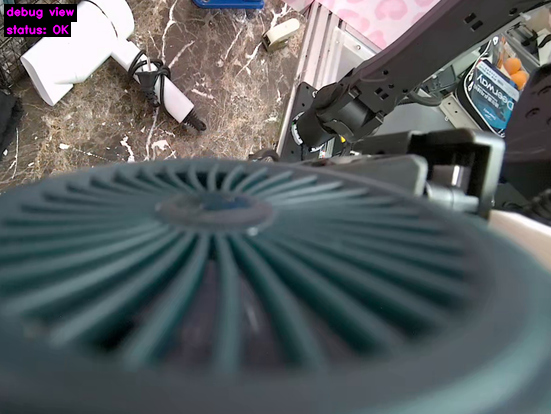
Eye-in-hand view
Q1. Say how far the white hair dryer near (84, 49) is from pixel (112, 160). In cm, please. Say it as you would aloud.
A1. Thirteen centimetres

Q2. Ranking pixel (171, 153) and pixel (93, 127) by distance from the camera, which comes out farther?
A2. Pixel (171, 153)

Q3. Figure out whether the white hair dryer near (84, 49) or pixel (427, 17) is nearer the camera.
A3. The white hair dryer near (84, 49)

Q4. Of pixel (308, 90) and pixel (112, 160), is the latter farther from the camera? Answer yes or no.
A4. No

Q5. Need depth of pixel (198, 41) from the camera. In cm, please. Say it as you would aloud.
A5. Fifty-two centimetres

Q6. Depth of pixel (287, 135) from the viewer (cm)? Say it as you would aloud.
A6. Fifty-seven centimetres

